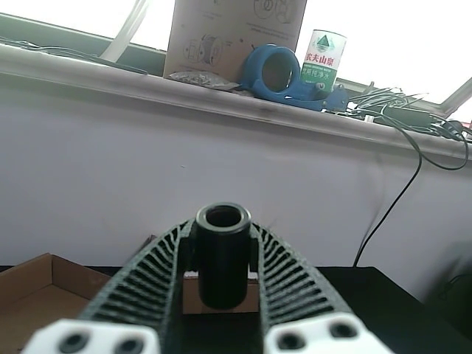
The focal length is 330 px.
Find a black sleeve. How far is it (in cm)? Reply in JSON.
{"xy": [222, 254], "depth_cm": 12.1}
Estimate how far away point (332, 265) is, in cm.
63.9
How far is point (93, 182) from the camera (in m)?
0.456
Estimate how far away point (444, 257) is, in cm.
73.9
